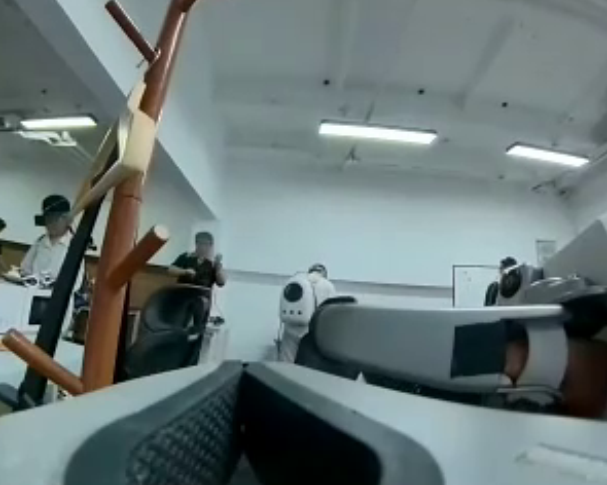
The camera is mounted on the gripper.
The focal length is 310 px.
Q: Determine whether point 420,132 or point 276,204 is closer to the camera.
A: Point 420,132.
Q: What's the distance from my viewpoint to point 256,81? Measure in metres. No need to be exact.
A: 3.1 m.
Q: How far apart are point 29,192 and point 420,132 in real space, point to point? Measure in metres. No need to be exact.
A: 5.1 m.
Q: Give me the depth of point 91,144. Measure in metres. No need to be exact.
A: 3.3 m.
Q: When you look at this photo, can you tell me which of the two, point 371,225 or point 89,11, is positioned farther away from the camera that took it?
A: Point 371,225.
